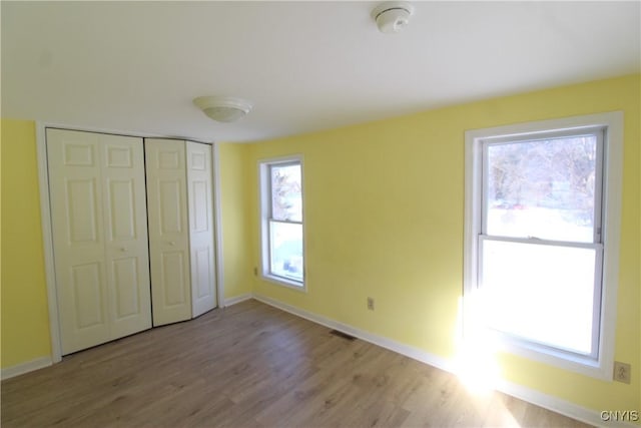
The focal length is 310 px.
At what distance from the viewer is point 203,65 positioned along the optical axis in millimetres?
1586

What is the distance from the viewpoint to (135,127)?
10.0 ft

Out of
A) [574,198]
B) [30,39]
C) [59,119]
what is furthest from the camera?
[59,119]

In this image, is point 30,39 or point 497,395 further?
point 497,395

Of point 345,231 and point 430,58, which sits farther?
point 345,231

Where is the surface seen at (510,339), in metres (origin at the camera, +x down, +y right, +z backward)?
(0.97, 1.47, -2.38)

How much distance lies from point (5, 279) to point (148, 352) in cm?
133

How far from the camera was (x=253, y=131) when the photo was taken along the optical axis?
3.37 meters

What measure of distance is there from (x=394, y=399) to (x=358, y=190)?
6.08ft

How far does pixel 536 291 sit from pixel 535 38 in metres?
1.77

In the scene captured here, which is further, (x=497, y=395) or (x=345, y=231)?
(x=345, y=231)

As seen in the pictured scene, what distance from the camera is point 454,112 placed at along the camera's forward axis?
2.47m

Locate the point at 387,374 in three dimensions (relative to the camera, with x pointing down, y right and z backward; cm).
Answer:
(135, 56, -259)

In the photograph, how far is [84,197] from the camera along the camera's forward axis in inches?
117

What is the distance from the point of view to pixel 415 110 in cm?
260

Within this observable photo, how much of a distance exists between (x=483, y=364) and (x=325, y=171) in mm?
2320

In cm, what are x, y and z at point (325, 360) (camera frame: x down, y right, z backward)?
(134, 4, -282)

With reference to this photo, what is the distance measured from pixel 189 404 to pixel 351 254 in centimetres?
192

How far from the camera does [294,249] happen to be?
404 centimetres

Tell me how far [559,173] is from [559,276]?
2.38 feet

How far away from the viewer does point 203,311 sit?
12.8 ft

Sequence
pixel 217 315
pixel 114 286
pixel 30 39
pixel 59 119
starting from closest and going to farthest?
pixel 30 39 → pixel 59 119 → pixel 114 286 → pixel 217 315

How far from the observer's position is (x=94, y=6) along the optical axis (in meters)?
1.08
